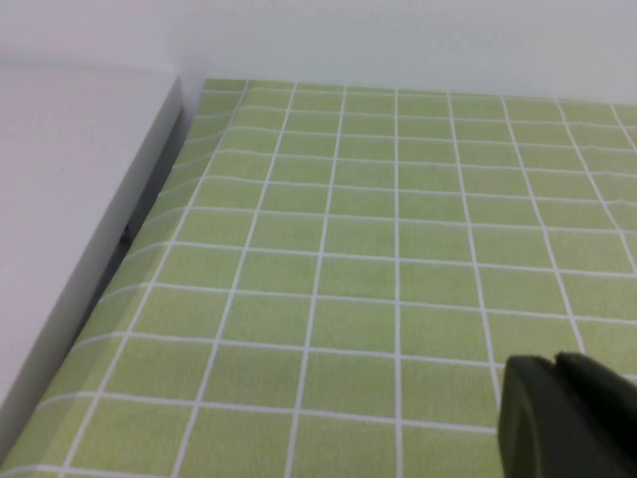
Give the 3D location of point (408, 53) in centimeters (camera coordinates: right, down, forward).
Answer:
(8.2, -17.8, 56.5)

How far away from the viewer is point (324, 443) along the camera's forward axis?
0.913 ft

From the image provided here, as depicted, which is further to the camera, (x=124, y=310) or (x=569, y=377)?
(x=124, y=310)

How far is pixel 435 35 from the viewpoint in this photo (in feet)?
1.812

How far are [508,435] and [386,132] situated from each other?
1.401ft

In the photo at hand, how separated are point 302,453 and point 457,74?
1.364 feet

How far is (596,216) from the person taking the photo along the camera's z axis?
426 millimetres

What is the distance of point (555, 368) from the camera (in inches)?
4.14

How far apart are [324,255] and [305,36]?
0.270m

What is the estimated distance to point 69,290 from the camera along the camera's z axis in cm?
37.2

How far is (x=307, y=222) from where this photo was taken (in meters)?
0.416

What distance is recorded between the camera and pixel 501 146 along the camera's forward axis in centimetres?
50.5

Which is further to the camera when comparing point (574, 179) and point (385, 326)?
point (574, 179)

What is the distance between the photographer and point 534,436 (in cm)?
9.1

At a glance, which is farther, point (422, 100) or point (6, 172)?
point (422, 100)

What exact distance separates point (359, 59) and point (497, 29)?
125mm

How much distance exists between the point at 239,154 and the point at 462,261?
0.669 ft

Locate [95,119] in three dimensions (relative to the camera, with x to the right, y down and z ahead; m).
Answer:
(-0.197, -0.110, 0.535)

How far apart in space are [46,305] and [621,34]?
508 millimetres

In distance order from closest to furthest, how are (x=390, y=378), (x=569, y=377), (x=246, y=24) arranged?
1. (x=569, y=377)
2. (x=390, y=378)
3. (x=246, y=24)

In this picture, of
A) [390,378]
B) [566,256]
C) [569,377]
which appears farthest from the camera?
[566,256]

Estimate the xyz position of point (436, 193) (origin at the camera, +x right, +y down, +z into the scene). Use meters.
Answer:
(0.086, -0.038, 0.447)

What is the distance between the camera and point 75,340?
374 millimetres
